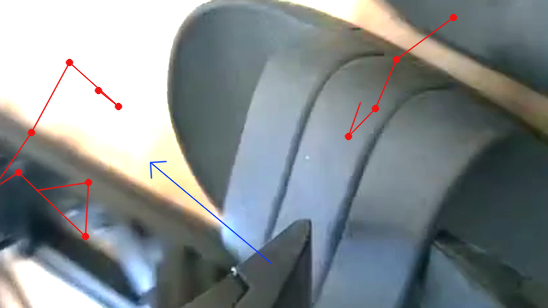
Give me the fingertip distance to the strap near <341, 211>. Approximately 9 millimeters.
